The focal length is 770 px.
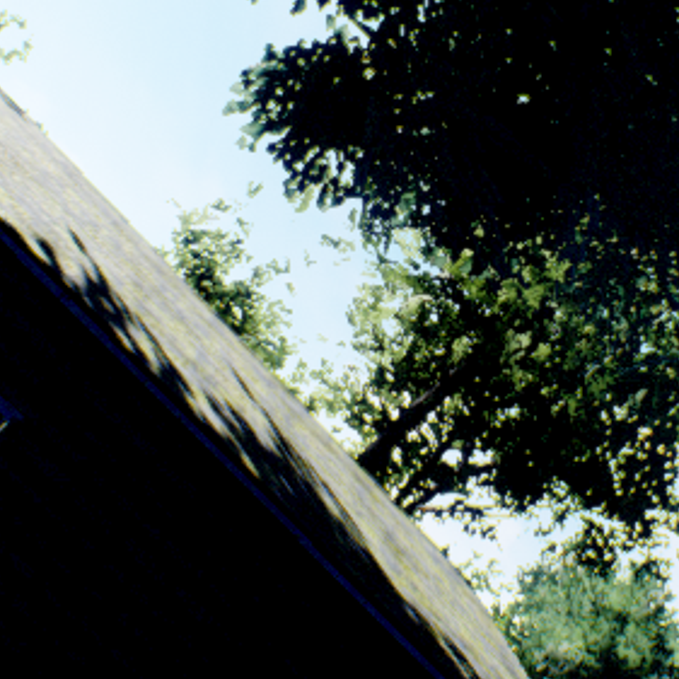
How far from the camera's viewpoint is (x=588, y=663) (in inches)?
3005

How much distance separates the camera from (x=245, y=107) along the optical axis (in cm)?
1078

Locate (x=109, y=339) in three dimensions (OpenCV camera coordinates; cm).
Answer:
(-194, -6, 719)

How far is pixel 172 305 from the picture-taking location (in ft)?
35.5

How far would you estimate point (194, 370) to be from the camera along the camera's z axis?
28.5 ft

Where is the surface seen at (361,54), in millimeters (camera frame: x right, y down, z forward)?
(323, -4067, 10568)

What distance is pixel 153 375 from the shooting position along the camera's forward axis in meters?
7.22

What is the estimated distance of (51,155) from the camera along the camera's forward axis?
1205cm

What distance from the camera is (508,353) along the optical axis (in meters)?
20.3

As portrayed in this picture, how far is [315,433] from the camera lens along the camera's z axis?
13.0 metres

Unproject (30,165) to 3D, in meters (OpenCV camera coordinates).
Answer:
(-3.69, -2.19, 9.88)

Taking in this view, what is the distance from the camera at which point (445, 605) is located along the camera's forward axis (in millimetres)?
10786
